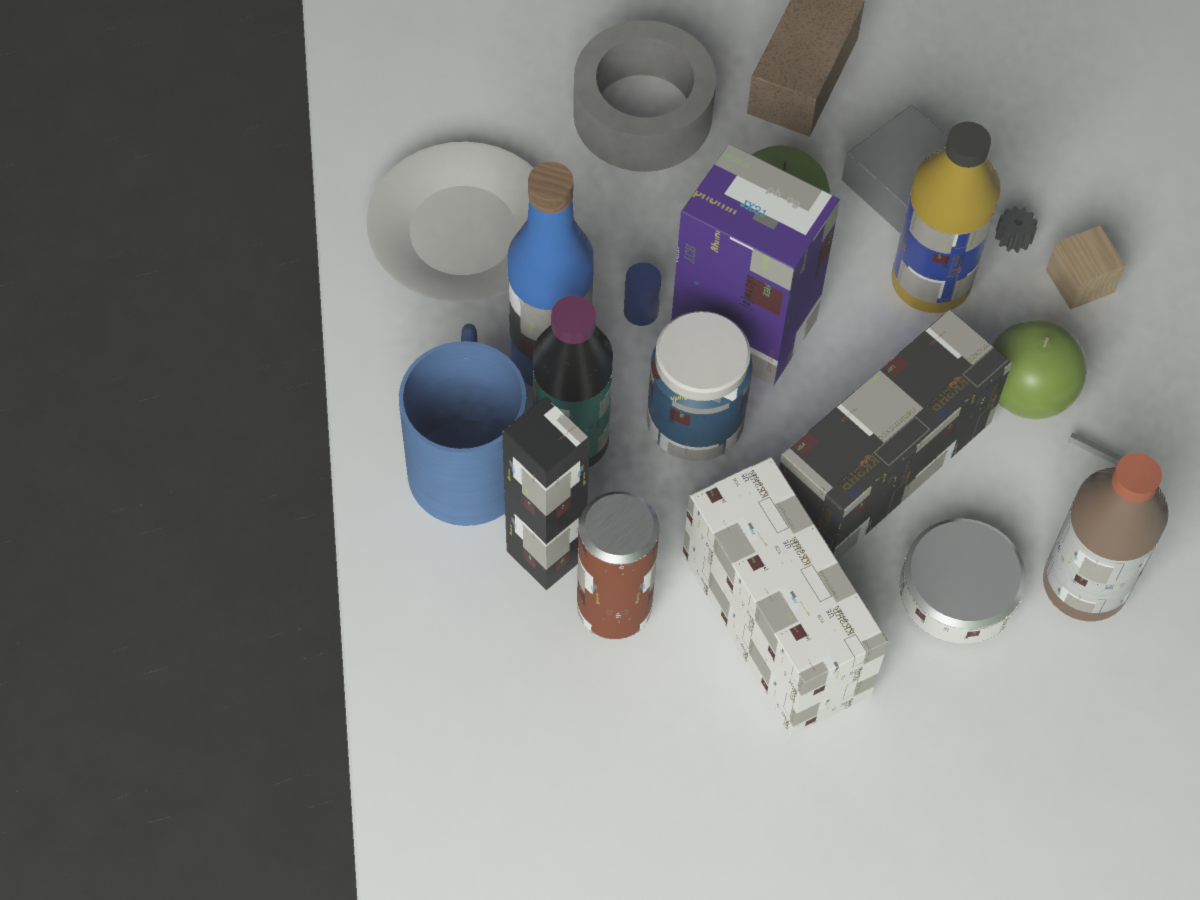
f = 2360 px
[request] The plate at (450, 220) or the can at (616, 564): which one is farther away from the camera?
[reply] the plate
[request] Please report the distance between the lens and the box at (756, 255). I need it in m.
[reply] approximately 1.62 m
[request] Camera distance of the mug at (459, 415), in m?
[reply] approximately 1.72 m
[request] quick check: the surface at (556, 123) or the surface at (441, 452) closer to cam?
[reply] the surface at (441, 452)
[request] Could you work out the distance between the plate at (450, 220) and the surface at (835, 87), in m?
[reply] approximately 0.33 m
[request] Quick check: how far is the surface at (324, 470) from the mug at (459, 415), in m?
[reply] approximately 0.90 m
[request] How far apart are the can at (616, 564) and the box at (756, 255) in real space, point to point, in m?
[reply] approximately 0.24 m
